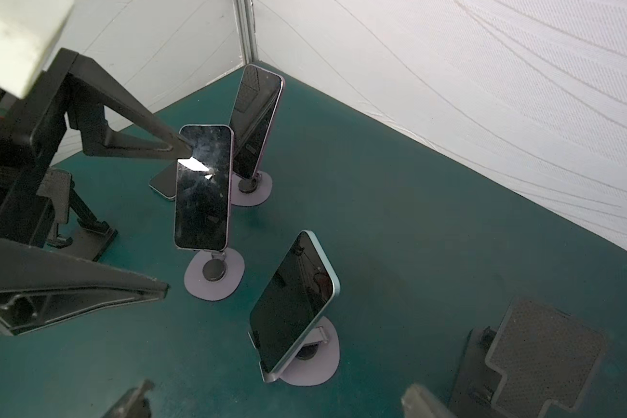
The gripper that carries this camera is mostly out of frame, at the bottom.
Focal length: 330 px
For the next grasp on the phone located at (203, 172), shift left or shift right? Use a full sentence.
From the hand's current position, the phone located at (203, 172) is to the left.
how far do the fingers have to go forward to get to the phone located at (203, 172)
(Unit: metres) Use a full sentence.
The along-axis distance from the fingertips to the phone located at (203, 172) works out to 0.324 meters.
